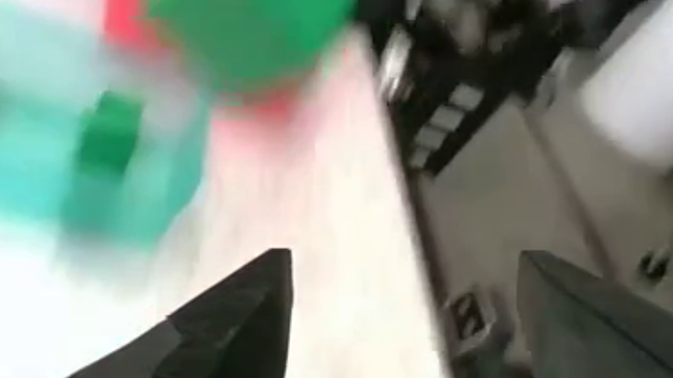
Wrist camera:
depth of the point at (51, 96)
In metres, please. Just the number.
0.427

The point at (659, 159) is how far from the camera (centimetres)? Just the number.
317.9

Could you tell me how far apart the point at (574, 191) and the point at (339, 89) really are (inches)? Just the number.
86.3

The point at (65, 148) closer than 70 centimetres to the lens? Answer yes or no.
yes

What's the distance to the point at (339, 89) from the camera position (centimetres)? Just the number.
63.1

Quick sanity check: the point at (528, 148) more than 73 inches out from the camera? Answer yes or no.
yes

